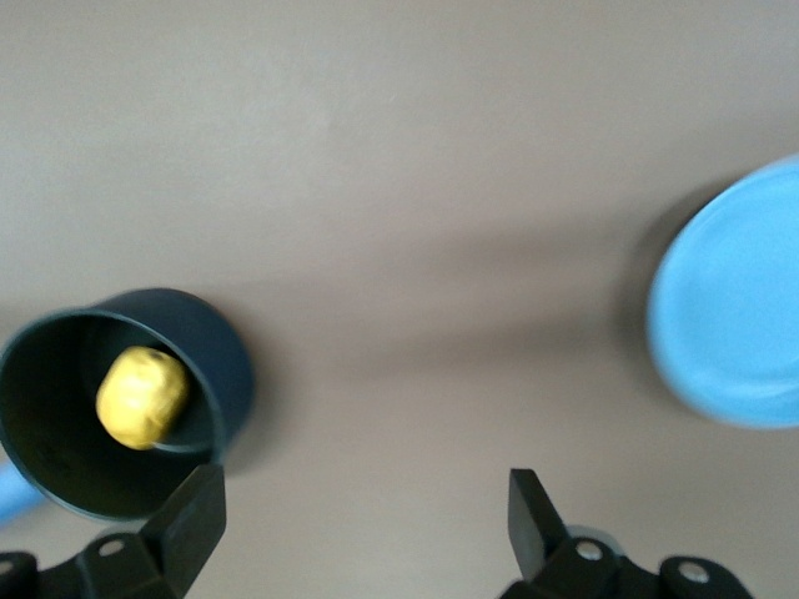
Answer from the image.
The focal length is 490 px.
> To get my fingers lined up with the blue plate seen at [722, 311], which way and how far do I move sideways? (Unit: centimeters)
25.6 cm right
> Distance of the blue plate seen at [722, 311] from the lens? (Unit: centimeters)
36.5 cm
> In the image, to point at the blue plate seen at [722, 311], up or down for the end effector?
up
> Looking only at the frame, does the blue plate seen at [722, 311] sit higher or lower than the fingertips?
higher
